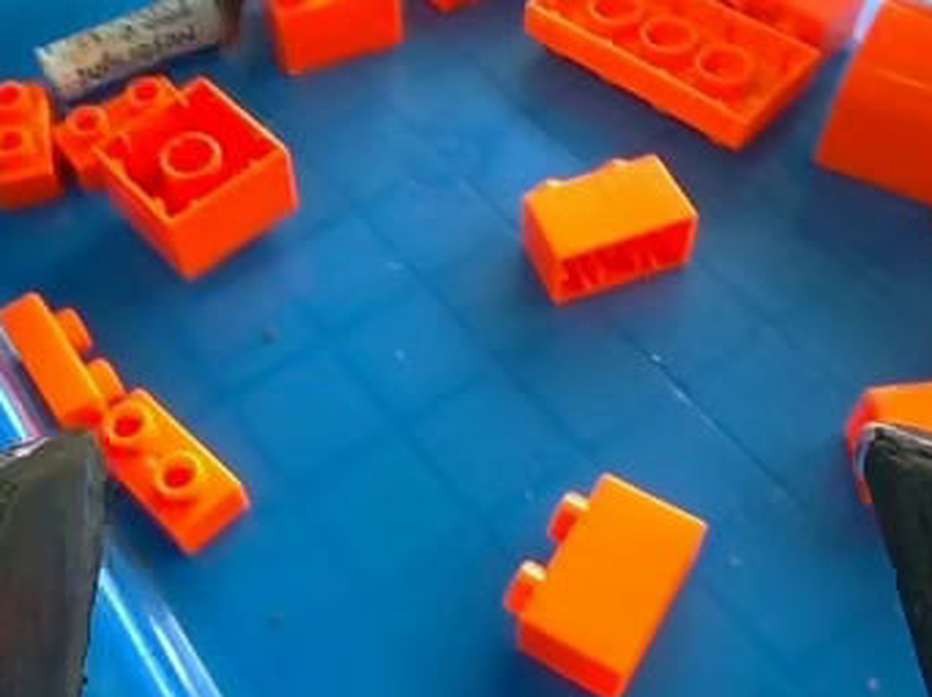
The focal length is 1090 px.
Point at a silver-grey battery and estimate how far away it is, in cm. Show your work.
Location: (173, 28)
Edge pixels: (47, 77), (218, 11)
Size in pixels = √((218 − 47)² + (77 − 11)²) = 183 px
Actual size ≈ 4.3 cm
Depth = focal length × actual size / size in pixels = 1090 × 4.3 / 183 = 25.6 cm
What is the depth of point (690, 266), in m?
0.224
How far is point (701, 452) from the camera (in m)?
0.200
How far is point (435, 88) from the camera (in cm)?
25.9
